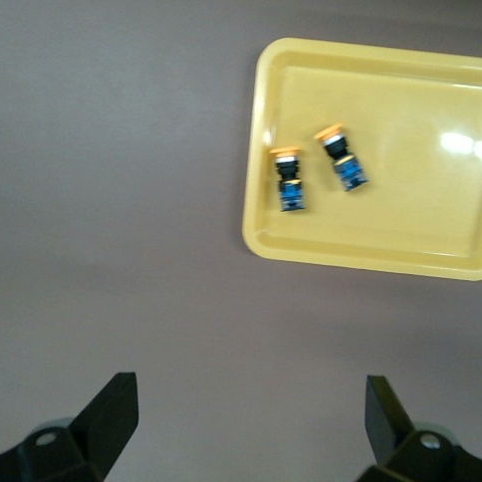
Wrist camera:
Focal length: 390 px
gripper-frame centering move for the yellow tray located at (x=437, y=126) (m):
right by 0.210, up by 0.167
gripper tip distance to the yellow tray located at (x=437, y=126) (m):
0.434
